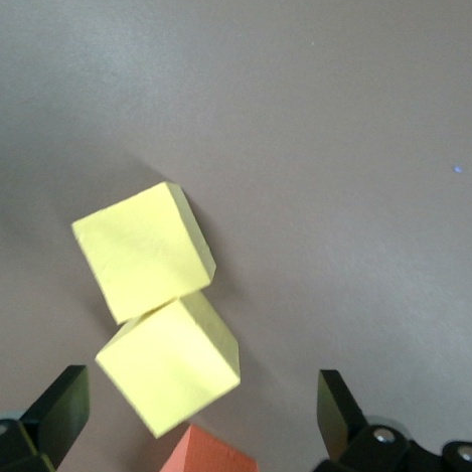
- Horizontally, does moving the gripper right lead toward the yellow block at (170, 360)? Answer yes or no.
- no
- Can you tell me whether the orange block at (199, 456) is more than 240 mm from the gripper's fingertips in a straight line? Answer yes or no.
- no
